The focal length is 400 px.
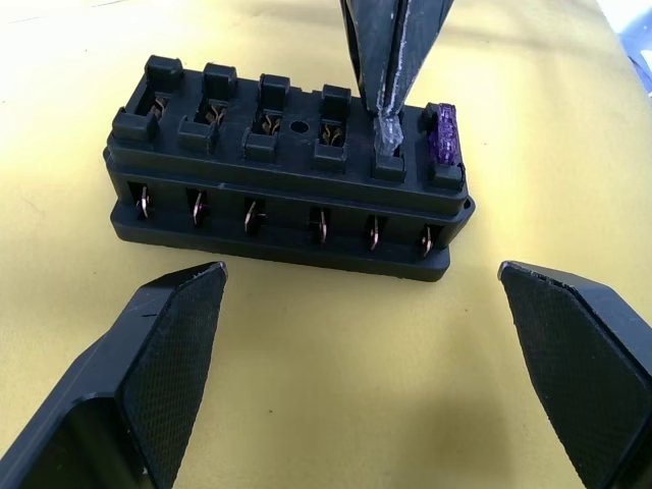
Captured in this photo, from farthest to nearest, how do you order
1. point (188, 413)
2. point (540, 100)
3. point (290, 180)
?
point (540, 100)
point (290, 180)
point (188, 413)

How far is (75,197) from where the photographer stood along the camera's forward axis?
0.387ft

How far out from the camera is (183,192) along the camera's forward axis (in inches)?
3.98

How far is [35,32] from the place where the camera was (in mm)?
157

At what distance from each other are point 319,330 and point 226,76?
7.1 centimetres

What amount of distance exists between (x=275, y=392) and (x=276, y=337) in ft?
0.045

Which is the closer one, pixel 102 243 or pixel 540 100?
pixel 102 243

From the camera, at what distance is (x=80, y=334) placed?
0.316ft

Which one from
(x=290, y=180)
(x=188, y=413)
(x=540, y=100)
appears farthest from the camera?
(x=540, y=100)

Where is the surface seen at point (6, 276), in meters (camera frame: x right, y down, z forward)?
(-0.083, 0.009, 0.102)

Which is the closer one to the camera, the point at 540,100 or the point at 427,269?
the point at 427,269

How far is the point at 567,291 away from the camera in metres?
0.074

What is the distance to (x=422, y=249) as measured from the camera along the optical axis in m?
0.110

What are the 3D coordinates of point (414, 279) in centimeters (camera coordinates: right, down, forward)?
(2.6, 1.1, 11.6)

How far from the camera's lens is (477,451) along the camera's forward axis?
91 mm

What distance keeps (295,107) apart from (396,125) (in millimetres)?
30

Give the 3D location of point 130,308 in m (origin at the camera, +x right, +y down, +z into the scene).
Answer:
(-0.034, 0.012, 0.069)

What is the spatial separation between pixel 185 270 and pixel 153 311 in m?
0.019

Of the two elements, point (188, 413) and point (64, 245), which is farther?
point (64, 245)

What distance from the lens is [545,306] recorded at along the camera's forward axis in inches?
3.15

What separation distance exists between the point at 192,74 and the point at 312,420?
0.316 ft

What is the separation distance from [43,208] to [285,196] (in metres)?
0.074

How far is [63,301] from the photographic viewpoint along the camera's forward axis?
100 mm
